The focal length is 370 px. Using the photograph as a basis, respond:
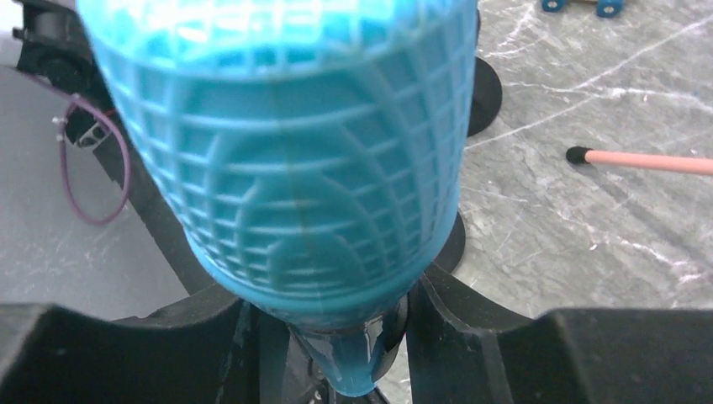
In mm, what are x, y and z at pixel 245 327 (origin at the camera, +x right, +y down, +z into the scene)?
(-26, 28, 81)

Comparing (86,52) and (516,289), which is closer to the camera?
(516,289)

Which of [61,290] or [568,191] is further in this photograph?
[61,290]

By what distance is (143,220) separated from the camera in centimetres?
49.5

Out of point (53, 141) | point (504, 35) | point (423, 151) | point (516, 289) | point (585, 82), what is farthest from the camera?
point (53, 141)

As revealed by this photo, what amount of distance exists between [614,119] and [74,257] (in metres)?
0.72

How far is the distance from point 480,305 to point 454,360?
0.075 ft

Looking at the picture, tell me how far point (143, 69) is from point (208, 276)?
46.1cm

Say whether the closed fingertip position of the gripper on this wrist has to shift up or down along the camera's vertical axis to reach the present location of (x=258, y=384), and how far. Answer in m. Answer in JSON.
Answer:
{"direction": "down", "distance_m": 0.028}

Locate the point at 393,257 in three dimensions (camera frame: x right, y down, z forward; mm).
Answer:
(6, 11, 74)

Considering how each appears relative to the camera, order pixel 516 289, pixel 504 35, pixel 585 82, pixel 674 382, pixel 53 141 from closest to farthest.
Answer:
pixel 674 382, pixel 516 289, pixel 585 82, pixel 504 35, pixel 53 141

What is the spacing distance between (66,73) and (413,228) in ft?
1.79

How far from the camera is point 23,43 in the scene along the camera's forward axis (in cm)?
39.8

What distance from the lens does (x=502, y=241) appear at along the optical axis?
0.41 meters

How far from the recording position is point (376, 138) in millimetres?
54

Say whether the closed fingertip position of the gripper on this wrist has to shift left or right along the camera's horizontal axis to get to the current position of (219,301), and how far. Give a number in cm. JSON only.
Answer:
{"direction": "left", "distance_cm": 2.7}

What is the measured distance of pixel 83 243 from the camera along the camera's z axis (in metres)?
0.50

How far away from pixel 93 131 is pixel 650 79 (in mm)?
744

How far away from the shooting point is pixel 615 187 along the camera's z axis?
40.4 cm

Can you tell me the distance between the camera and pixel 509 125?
43.9 cm

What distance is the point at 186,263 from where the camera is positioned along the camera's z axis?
470mm

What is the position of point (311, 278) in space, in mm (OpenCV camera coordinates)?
(-10, 15, 71)

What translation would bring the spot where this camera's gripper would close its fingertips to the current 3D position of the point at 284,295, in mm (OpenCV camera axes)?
(-10, 1, -74)

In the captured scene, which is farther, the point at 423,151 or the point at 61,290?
the point at 61,290

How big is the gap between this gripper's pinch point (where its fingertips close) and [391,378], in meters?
0.31

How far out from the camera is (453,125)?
0.208ft

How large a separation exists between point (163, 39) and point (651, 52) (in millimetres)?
553
